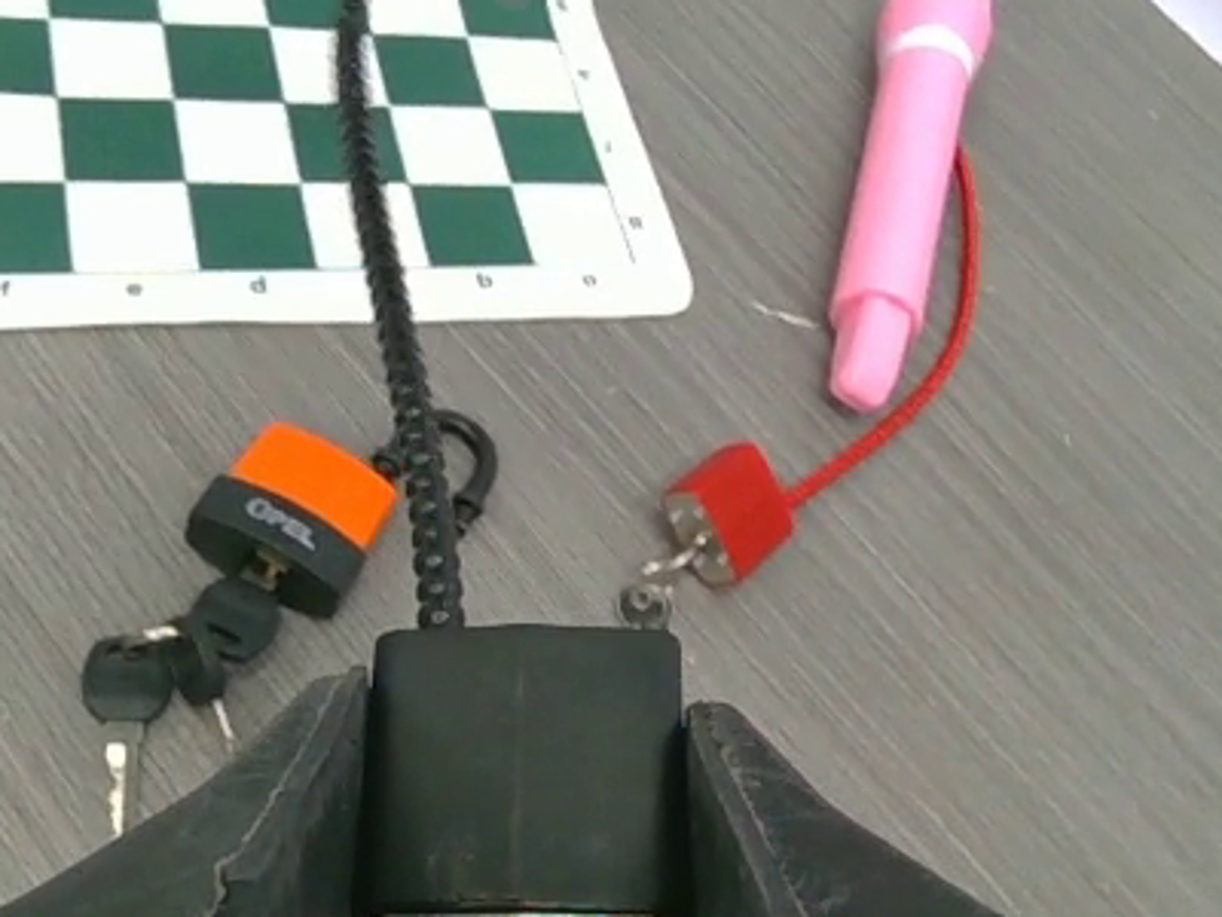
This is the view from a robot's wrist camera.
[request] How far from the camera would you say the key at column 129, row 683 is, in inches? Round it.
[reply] about 13 inches
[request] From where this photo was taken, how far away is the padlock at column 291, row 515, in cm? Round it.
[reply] about 35 centimeters
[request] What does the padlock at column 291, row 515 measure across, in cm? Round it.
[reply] about 4 centimeters
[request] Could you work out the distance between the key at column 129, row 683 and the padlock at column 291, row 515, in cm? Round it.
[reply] about 6 centimeters
